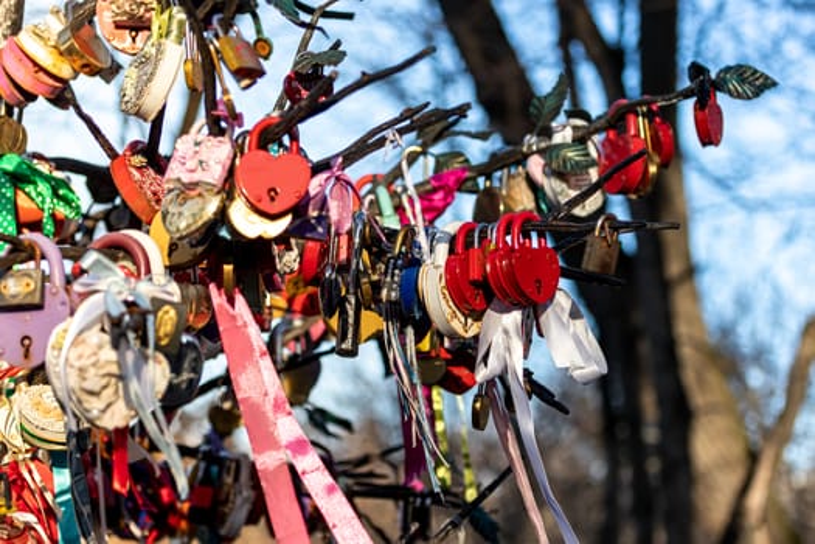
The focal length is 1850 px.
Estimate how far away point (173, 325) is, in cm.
115.6
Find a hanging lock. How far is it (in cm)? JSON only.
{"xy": [351, 297], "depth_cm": 133.6}
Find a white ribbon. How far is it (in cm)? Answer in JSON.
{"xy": [570, 338], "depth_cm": 130.4}
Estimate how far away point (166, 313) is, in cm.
115.3
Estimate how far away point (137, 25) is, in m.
1.38
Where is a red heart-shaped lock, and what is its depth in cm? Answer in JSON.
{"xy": [272, 173], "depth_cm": 119.9}
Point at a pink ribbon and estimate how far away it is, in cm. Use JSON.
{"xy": [332, 196], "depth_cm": 133.0}
